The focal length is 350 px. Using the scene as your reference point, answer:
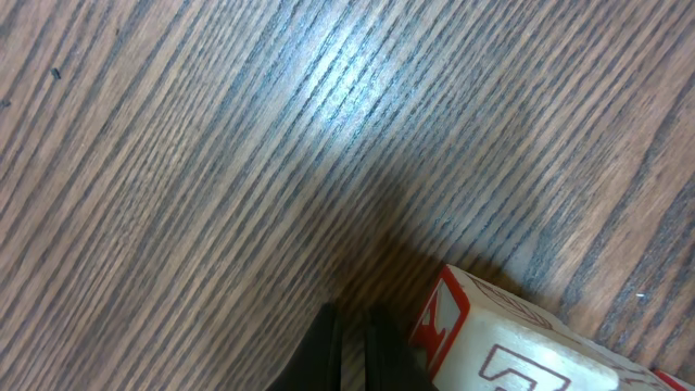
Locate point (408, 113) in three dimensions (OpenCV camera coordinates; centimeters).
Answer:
(1.5, -2.1, 9.1)

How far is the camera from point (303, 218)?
97 millimetres

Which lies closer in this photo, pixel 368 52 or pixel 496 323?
pixel 496 323

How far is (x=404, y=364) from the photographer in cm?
6.3

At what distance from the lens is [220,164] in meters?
0.10

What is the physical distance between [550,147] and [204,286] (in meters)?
0.10

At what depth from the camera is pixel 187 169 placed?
0.324 ft

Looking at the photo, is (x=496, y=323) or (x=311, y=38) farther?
(x=311, y=38)

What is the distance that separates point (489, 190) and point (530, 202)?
0.43 inches

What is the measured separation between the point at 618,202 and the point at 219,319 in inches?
4.39

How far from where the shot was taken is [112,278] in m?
0.10

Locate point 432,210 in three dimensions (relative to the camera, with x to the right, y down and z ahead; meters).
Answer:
(0.022, 0.003, 0.093)

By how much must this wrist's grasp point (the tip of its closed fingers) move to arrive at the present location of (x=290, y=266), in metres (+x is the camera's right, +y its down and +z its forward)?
(-0.015, -0.014, 0.003)

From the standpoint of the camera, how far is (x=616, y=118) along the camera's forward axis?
8.6 centimetres

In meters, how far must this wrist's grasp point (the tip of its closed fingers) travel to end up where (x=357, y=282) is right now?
0.01

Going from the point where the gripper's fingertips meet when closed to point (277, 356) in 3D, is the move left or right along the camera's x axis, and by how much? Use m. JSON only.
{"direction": "left", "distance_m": 0.020}

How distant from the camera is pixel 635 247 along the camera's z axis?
0.09m

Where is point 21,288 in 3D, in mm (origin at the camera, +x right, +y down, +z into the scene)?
(-102, 28, 108)

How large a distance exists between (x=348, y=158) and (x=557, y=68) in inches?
2.22

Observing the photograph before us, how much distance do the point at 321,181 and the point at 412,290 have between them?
38 mm

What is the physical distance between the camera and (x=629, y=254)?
0.291ft

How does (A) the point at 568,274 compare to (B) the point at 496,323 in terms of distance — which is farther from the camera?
(A) the point at 568,274

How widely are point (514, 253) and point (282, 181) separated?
6.4 centimetres

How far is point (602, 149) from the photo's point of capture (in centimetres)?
8.7
